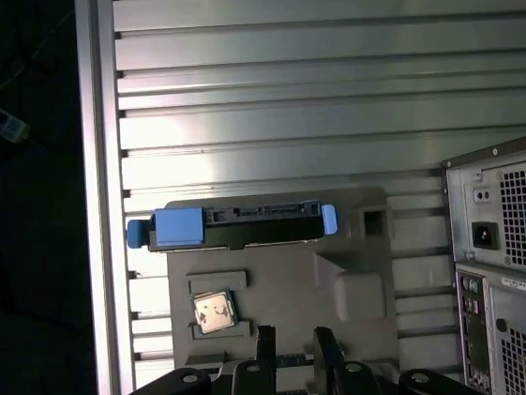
Any idea how wide the processor chip is? Answer: 0.034 m.
depth from camera for the disk Answer: 0.211 m.
From this vantage point, how far off is the grey fixture plate? Answer: 0.358 m.
